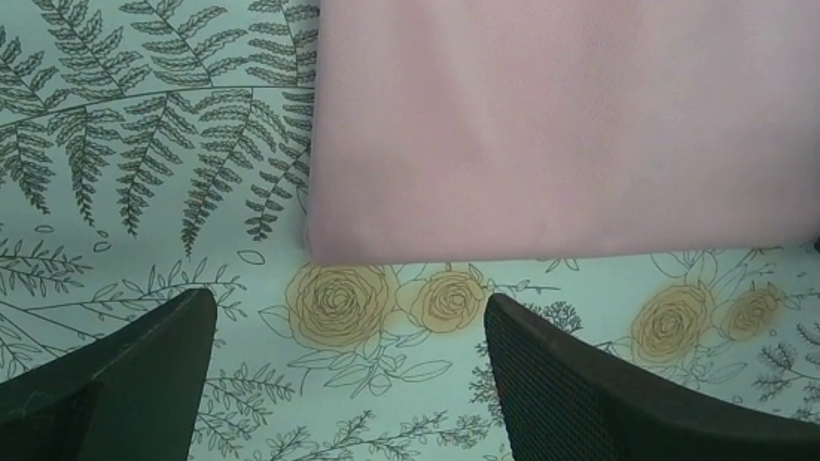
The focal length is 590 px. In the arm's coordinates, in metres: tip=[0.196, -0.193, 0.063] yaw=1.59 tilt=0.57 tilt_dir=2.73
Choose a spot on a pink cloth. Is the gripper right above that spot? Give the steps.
Pink cloth: pixel (581, 66)
Going straight down, the gripper lands at: (308, 241)
Error right in the image ≈ 0.089 m
Error up in the image ≈ 0.055 m
Image right, in the arm's axes = (cos(yaw), sin(yaw)) = (cos(1.59), sin(1.59)) = (-0.019, 1.000)
Image up, in the arm's axes = (-sin(yaw), cos(yaw)) = (-1.000, -0.019)
Move = error right × image right + error up × image up = 0.089 × (-0.019, 1.000) + 0.055 × (-1.000, -0.019) = (-0.057, 0.088) m
Goal = tip + move = (0.196, -0.193) + (-0.057, 0.088) = (0.139, -0.105) m
Distance to move = √((-0.057)² + 0.088²) = 0.105 m
Lined up (within 0.02 m)? 0.105 ≥ 0.02, so no
